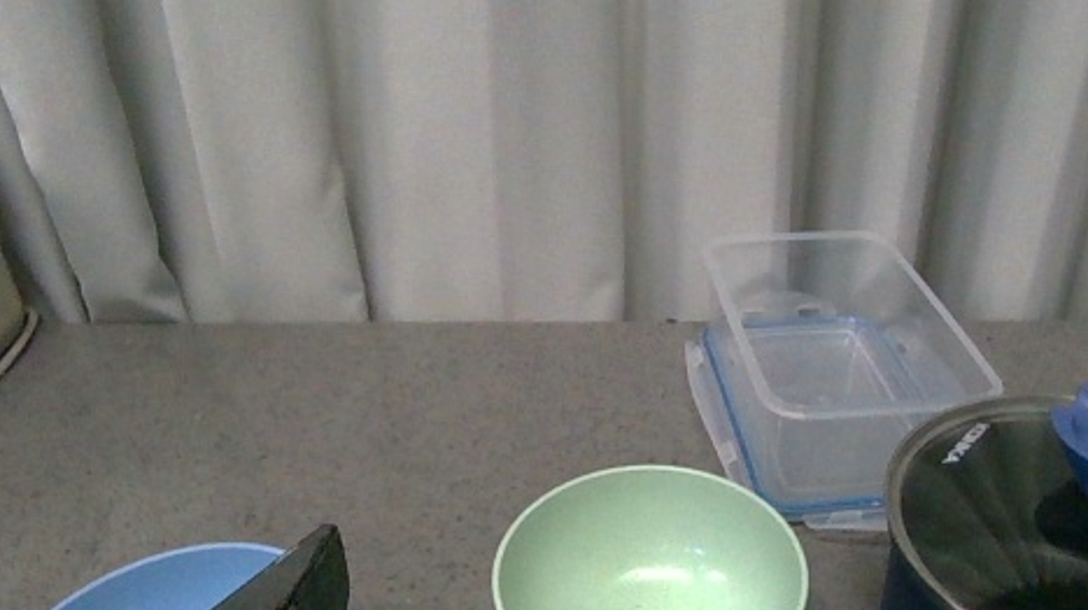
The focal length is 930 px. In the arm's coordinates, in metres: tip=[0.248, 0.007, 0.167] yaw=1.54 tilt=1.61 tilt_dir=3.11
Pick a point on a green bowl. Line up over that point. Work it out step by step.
Green bowl: pixel (648, 585)
Where the gripper would land: below the picture
Offset right in the picture ≈ -0.010 m
Offset up in the picture ≈ 0.262 m
Picture right, in the arm's axes = (cos(yaw), sin(yaw)) = (cos(1.54), sin(1.54)) = (0.031, 1.000)
Picture up, in the arm's axes = (-sin(yaw), cos(yaw)) = (-1.000, 0.031)
Move = offset right × picture right + offset up × picture up = -0.010 × (0.031, 1.000) + 0.262 × (-1.000, 0.031) = (-0.262, -0.002) m
Goal = tip + move = (0.248, 0.007) + (-0.262, -0.002) = (-0.014, 0.005) m
Distance to move = √((-0.262)² + (-0.002)²) = 0.262 m
Lined up to begin with (within 0.02 m)? 0.262 ≥ 0.02, so no
